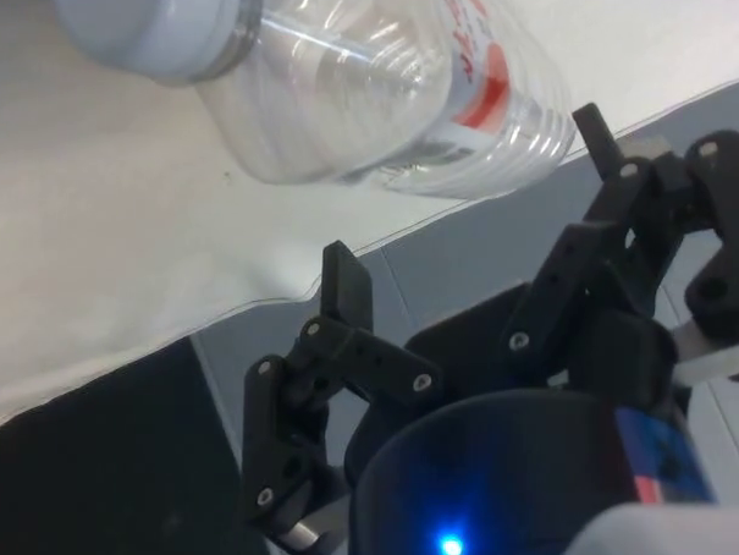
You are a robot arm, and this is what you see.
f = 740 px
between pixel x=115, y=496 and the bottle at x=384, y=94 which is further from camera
pixel x=115, y=496

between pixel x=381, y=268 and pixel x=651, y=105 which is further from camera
pixel x=381, y=268

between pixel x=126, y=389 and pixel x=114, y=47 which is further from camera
pixel x=126, y=389

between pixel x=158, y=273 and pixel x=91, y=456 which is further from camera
pixel x=91, y=456

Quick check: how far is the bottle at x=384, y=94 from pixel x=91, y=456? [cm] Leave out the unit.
103.2

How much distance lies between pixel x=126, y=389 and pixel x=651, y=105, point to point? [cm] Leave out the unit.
93.1

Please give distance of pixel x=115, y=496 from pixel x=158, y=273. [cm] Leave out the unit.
74.1

